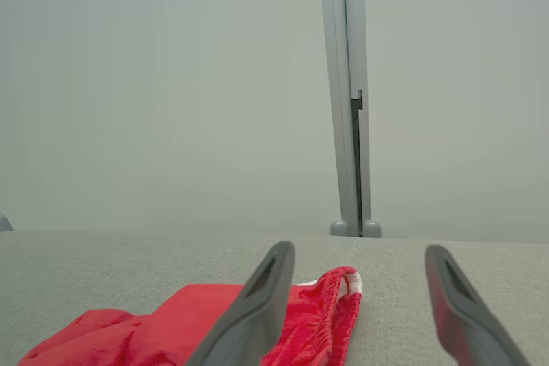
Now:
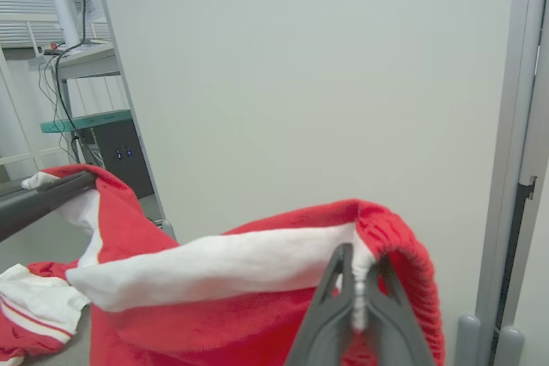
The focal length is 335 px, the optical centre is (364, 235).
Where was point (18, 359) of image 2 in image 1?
out of view
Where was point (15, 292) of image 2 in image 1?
out of view
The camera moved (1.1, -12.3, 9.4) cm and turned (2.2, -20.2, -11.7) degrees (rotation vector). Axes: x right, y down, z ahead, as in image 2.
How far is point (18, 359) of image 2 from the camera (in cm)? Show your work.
In image 1: out of view, so can't triangulate
Estimated depth: about 34.0 cm
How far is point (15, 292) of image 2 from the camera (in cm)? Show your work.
In image 1: out of view, so can't triangulate
Estimated depth: about 40.8 cm
